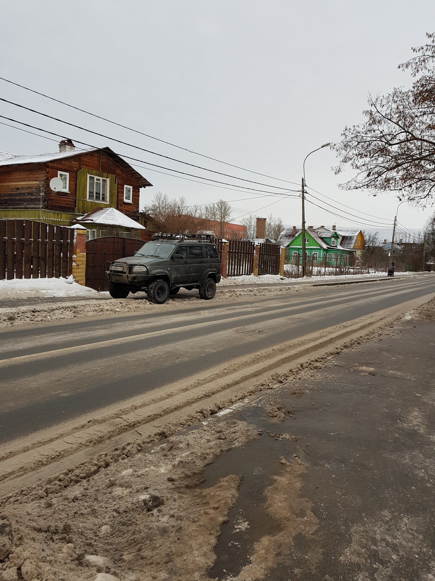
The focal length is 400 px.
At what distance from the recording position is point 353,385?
528 centimetres

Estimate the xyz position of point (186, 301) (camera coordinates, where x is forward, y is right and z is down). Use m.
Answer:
(14.45, -1.13, 0.40)

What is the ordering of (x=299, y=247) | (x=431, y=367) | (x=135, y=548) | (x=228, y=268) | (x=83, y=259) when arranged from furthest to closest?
(x=299, y=247)
(x=228, y=268)
(x=83, y=259)
(x=431, y=367)
(x=135, y=548)

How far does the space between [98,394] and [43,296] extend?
1044cm

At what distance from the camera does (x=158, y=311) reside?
11696mm

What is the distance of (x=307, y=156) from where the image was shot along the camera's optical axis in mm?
31402

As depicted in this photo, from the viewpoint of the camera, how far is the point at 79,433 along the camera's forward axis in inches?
146

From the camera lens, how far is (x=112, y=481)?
2.88 metres

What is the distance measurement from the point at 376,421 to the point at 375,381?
1499 millimetres

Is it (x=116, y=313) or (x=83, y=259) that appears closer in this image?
(x=116, y=313)

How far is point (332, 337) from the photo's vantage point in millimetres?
8451

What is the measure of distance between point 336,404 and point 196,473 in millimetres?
2144

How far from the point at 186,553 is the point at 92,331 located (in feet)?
22.2

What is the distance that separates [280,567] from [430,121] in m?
11.6

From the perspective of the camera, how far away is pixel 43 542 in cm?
223

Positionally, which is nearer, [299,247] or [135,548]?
[135,548]

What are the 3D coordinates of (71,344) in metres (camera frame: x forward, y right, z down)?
(7.17, -2.61, 0.97)

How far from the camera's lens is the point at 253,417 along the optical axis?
163 inches

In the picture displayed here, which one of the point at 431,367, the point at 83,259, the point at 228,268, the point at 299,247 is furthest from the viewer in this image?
the point at 299,247

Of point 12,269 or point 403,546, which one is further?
point 12,269

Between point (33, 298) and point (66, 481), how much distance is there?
1196 cm

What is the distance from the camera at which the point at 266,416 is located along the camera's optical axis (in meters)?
4.16

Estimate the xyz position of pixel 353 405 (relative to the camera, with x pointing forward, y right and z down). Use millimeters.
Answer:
(4542, 1550, 1300)
